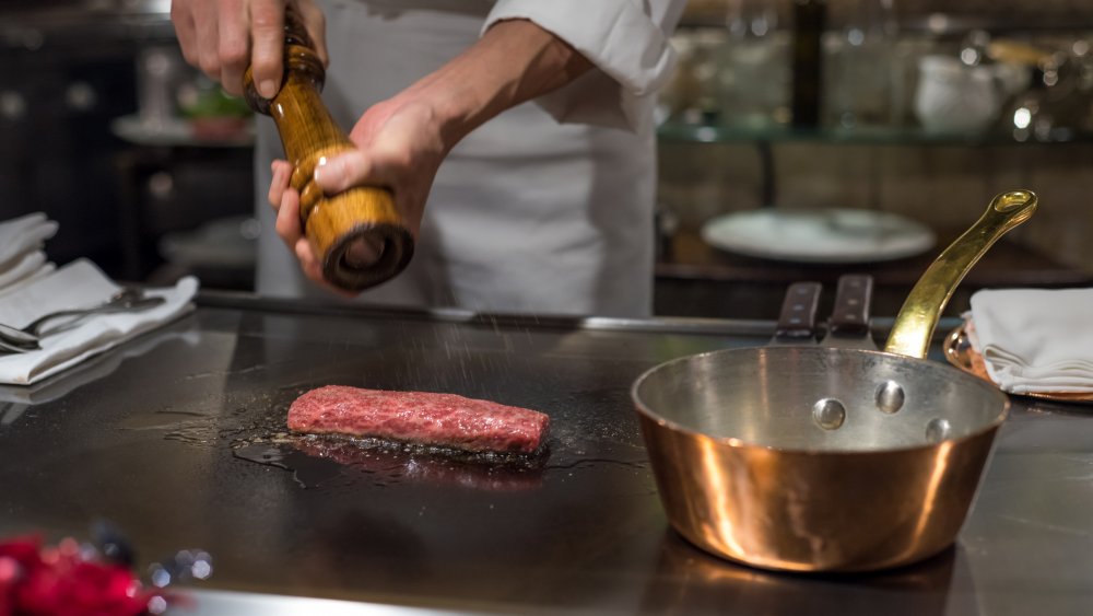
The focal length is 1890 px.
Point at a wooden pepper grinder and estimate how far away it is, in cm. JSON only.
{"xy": [308, 152], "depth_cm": 113.6}
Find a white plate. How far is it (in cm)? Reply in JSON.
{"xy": [818, 234], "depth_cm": 227.8}
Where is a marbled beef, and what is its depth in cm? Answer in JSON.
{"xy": [418, 418], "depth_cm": 112.8}
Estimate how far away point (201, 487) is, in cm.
106.9
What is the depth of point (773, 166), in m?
2.527
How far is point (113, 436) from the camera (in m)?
1.154
